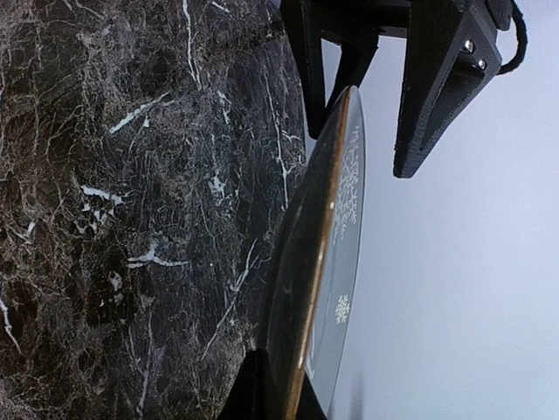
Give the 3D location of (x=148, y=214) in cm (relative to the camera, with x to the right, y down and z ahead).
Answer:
(-10.9, 0.4, 25.3)

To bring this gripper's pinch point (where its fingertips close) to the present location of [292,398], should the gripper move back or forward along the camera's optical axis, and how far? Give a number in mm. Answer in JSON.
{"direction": "back", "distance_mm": 32}

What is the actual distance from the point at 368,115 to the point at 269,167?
23.5 cm

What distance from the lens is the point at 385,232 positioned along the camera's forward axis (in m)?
0.494

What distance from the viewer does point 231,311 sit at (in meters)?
0.336

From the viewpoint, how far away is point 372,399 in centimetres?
47.2

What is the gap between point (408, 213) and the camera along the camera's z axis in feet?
1.556

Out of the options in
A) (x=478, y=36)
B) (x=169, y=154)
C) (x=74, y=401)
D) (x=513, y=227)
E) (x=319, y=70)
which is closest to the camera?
(x=478, y=36)

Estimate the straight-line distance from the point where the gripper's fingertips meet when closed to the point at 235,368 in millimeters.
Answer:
277

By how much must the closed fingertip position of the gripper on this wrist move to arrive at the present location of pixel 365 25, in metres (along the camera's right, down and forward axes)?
(0.053, -0.156, 0.047)

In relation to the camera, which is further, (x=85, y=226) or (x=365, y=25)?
(x=85, y=226)

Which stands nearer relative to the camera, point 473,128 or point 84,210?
point 84,210

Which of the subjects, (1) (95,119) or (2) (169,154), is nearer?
(1) (95,119)

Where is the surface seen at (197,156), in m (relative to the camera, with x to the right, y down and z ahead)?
(-0.078, -0.058, 0.311)

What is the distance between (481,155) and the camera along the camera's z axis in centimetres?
40.9

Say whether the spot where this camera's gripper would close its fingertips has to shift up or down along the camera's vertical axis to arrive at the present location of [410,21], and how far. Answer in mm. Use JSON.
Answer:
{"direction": "up", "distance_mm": 119}

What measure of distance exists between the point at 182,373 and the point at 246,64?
408mm

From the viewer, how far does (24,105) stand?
0.508 ft

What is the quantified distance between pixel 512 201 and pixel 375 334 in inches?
13.09

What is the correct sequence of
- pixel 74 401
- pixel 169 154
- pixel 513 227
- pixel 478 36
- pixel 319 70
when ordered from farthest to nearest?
pixel 513 227
pixel 169 154
pixel 74 401
pixel 319 70
pixel 478 36

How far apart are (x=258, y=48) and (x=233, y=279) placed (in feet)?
1.163

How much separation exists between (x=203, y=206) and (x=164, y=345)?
0.482 ft

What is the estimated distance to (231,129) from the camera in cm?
36.4

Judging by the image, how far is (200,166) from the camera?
31.5 centimetres

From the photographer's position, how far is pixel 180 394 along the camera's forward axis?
0.254 m

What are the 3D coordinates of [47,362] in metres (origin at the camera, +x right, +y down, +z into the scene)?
(-0.160, 0.109, 0.154)

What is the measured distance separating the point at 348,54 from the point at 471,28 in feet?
0.265
